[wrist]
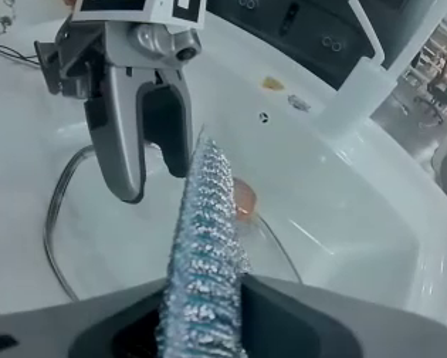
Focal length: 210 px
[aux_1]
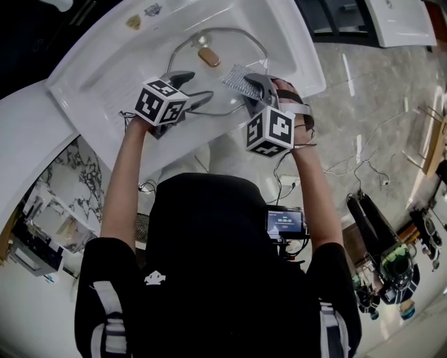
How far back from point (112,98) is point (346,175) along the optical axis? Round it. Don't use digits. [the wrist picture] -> Sixteen centimetres
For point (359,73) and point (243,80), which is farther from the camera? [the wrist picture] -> Point (243,80)
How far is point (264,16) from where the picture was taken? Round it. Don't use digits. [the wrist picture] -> Forty-five centimetres
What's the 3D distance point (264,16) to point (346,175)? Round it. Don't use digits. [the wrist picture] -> Forty-five centimetres
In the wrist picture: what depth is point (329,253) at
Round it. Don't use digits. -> Thirty-three centimetres
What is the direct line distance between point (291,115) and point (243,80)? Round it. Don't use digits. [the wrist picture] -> Ten centimetres
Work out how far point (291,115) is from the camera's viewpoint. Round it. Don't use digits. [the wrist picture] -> Thirty-one centimetres
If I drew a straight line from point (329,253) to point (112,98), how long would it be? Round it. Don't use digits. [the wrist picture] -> Thirty-seven centimetres
